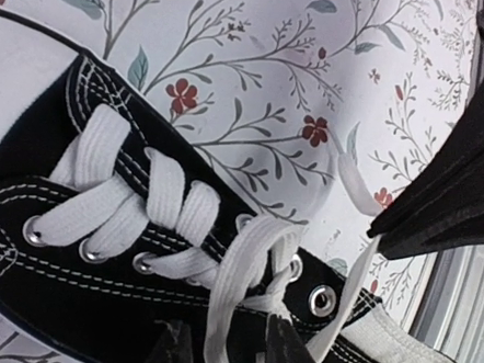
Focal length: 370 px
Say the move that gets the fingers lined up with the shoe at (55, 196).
Left 4.7 cm, up 3.5 cm
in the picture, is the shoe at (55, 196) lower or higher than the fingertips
Higher
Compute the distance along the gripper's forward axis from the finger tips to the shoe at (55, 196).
1.5 cm
